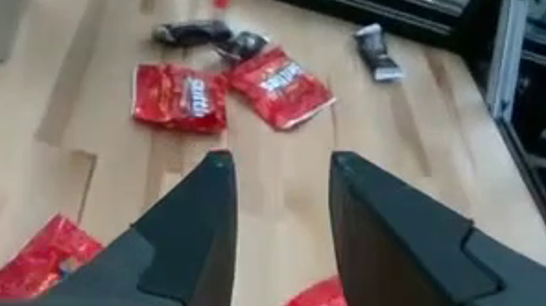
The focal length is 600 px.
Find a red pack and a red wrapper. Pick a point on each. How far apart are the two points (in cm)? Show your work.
Red pack: at (288, 94), depth ≈ 50.1 cm
Red wrapper: at (178, 104), depth ≈ 44.0 cm
Gap across the image ≈ 8.7 cm
Depth gap = 50.1 − 44.0 = 6.1 cm
Total distance = √(gap across the image² + depth gap²) = √(8.7² + 6.1²) = 10.6 cm
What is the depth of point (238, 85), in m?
0.489
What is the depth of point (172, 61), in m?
0.495
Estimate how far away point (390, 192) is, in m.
0.086
